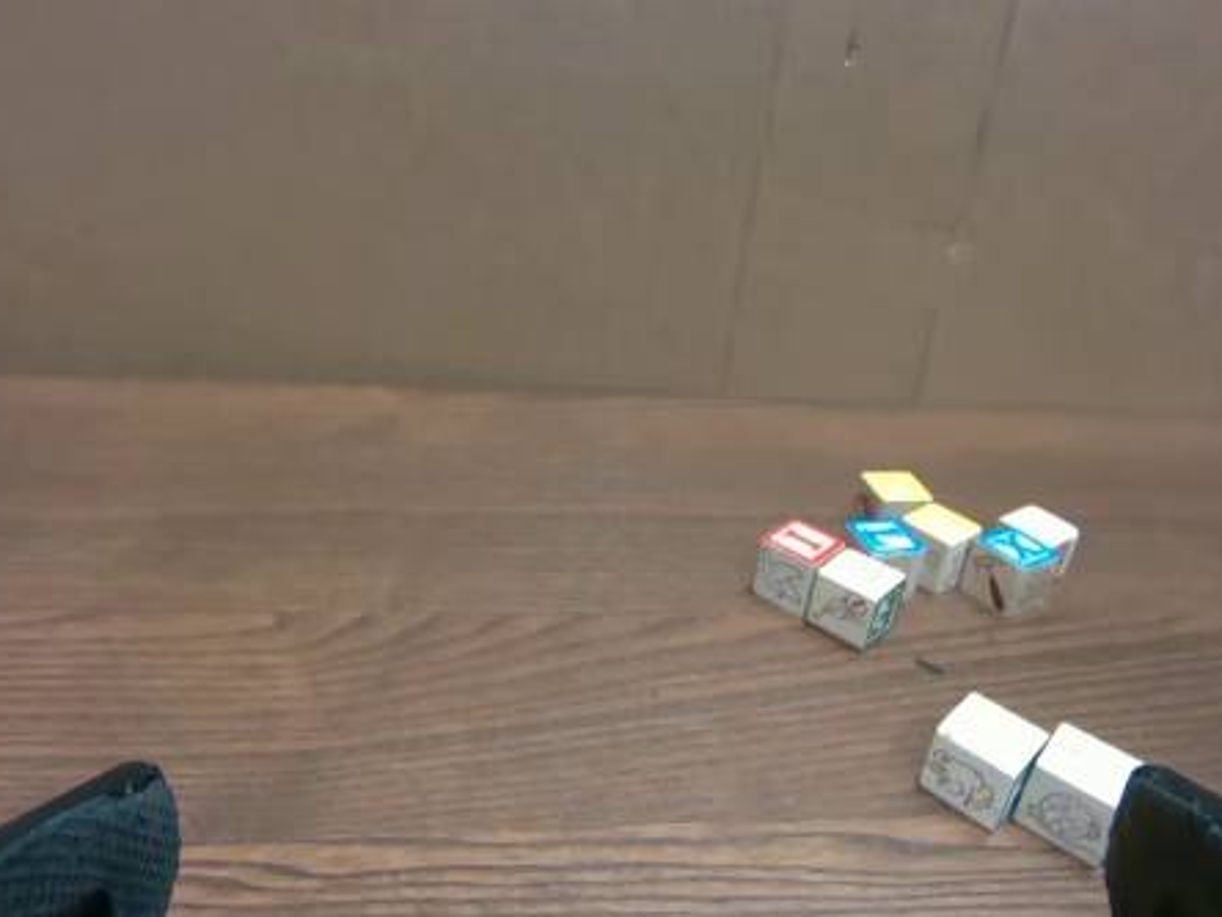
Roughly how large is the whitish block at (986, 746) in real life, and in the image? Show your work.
Actual size ≈ 3.8 cm
Edge pixels: (955, 804), (1006, 712)
Size in pixels = √((1006 - 955)² + (804 - 712)²) = 105 px
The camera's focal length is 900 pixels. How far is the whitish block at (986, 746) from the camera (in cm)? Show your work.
Depth = focal length · actual size / size in pixels = 900 · 3.8 / 105 = 32.6 cm
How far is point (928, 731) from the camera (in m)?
0.358
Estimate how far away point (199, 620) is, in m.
0.377
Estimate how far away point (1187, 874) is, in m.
0.075
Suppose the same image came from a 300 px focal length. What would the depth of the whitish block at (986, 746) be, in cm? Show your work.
Depth = focal length · actual size / size in pixels = 300 · 3.8 / 105 = 10.9 cm
